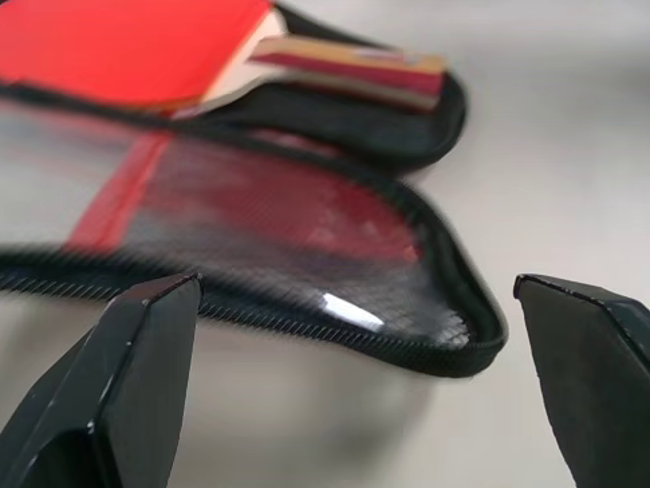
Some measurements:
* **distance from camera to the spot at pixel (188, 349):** 3.8 inches
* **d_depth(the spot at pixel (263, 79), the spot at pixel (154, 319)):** 7.6 inches
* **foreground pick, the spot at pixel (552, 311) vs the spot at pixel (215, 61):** The spot at pixel (552, 311)
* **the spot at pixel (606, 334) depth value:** 2.9 inches
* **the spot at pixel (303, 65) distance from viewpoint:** 10.5 inches
